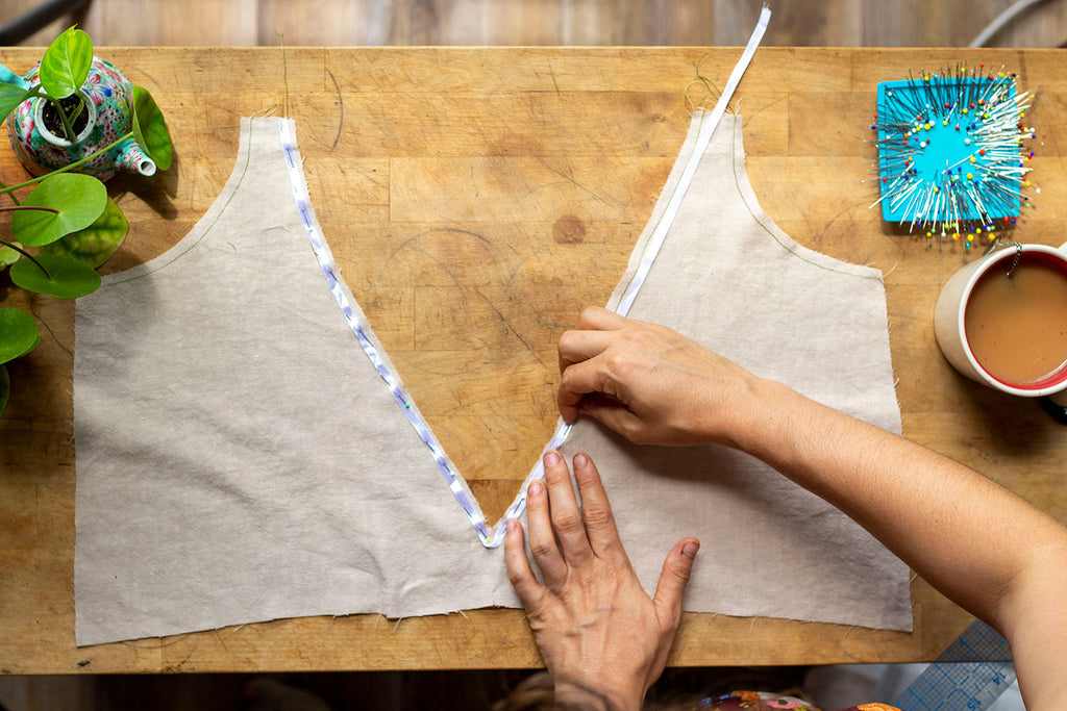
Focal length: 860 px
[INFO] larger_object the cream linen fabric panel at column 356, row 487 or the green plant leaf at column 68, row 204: The cream linen fabric panel.
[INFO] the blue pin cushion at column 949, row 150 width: 9.6 cm.
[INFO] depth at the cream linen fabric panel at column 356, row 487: 57.7 cm.
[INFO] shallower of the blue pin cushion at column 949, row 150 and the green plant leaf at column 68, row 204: The green plant leaf.
